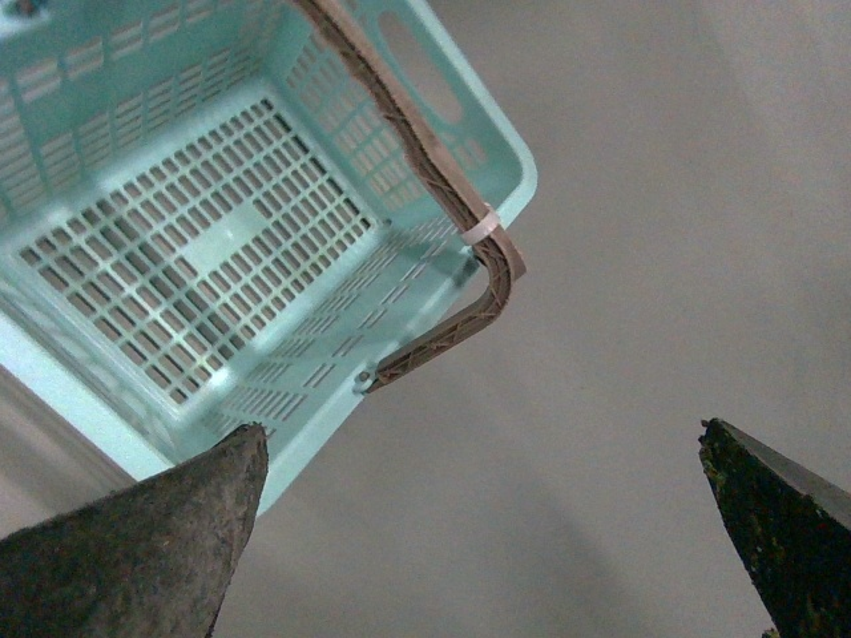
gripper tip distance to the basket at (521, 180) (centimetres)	37
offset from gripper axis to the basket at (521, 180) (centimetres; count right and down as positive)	7, 5
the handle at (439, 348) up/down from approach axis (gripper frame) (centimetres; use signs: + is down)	9
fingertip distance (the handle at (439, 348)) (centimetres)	19
